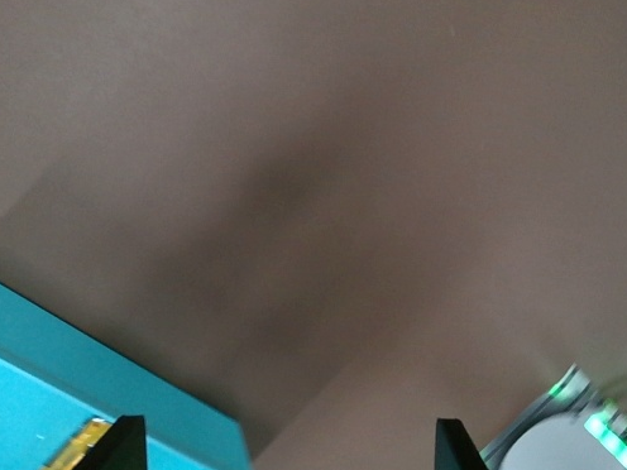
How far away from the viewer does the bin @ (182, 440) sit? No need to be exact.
Roughly 389 mm.
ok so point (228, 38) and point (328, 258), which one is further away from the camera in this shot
I think point (328, 258).
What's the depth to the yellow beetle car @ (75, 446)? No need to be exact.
Its depth is about 461 mm.
